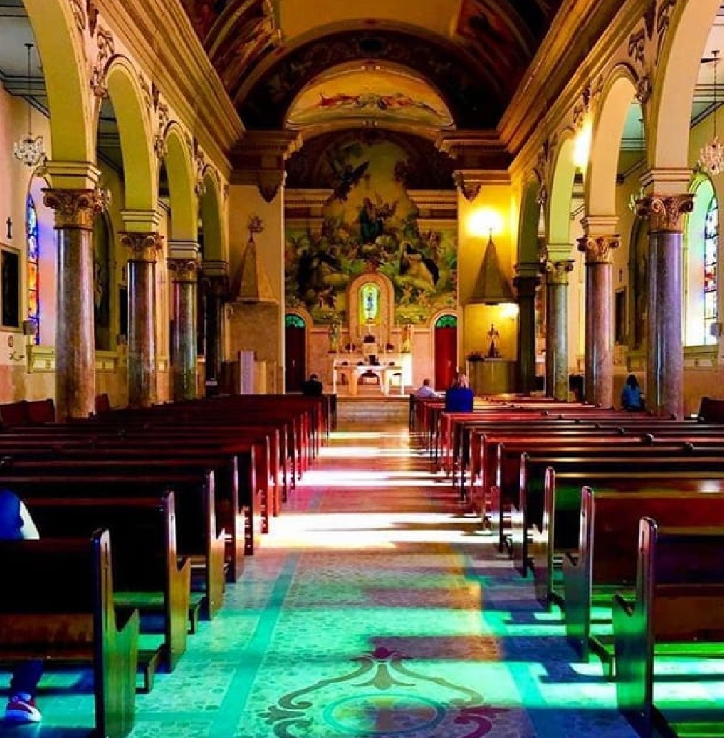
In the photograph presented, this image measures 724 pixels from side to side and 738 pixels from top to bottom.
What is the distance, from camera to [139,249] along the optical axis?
53.5 ft

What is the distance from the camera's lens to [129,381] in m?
16.4

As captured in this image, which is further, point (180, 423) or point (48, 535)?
point (180, 423)

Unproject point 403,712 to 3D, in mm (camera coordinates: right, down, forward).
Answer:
(194, 1591, 4063)

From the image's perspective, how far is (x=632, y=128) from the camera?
22706 mm

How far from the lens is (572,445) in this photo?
7996 mm

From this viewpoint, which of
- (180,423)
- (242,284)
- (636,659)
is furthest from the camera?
(242,284)

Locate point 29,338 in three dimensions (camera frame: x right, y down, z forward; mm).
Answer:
(-7144, -643, 18982)

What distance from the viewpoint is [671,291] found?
1219 centimetres

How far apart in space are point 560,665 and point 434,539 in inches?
133

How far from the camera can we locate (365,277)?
35751 mm

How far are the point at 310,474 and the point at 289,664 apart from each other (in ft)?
27.1

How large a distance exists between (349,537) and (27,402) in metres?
10.5

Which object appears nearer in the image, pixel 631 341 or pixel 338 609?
pixel 338 609

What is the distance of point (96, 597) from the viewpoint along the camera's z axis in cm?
352

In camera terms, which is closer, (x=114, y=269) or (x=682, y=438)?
(x=682, y=438)

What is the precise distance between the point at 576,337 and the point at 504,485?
22.2 metres

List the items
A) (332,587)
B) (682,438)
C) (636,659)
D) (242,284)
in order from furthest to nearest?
(242,284), (682,438), (332,587), (636,659)

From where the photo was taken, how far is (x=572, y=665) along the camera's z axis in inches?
187

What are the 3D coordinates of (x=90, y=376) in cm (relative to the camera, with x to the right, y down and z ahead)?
(-389, 10, 1266)

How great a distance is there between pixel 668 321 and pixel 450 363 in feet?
78.8

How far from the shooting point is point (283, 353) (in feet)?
82.5

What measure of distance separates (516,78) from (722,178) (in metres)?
6.12
